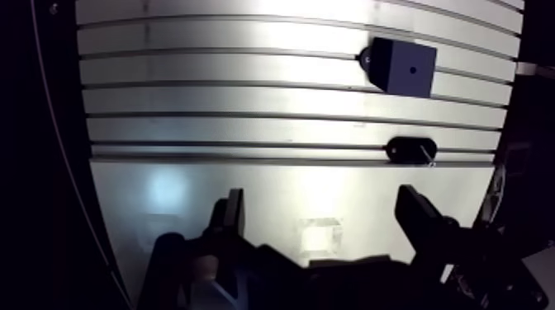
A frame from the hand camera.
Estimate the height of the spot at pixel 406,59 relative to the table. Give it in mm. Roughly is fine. Approx. 71 mm.
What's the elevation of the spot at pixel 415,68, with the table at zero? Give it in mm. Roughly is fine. Approx. 70 mm.
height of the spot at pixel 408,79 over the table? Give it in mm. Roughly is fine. Approx. 70 mm.
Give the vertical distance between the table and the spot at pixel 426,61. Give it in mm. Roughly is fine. Approx. 70 mm.
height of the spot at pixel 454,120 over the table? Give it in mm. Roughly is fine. Approx. 0 mm.
